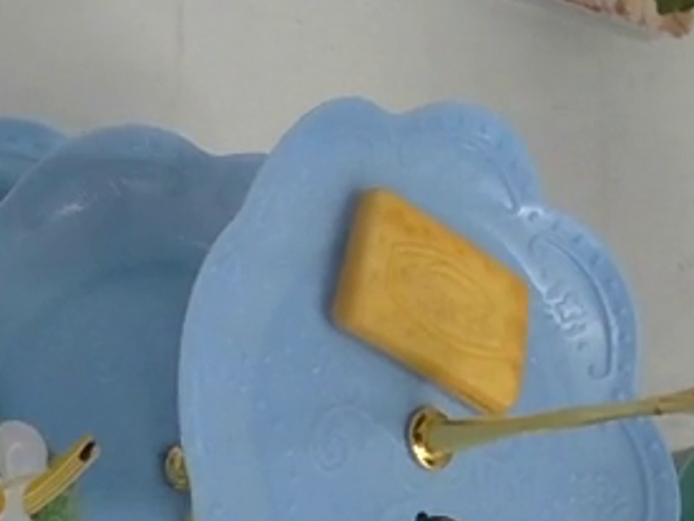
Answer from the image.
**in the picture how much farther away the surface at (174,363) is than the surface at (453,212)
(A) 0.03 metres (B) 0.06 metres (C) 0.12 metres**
(B) 0.06 metres

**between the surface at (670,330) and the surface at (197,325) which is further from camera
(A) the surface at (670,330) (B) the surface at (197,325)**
(A) the surface at (670,330)

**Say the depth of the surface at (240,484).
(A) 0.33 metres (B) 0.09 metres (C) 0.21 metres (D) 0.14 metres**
(C) 0.21 metres

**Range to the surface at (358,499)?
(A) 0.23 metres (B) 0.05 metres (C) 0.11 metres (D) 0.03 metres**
(A) 0.23 metres

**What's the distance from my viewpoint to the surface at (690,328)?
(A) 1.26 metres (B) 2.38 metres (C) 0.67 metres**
(C) 0.67 metres

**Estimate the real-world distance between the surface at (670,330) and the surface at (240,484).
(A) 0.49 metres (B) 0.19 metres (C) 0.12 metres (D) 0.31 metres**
(A) 0.49 metres

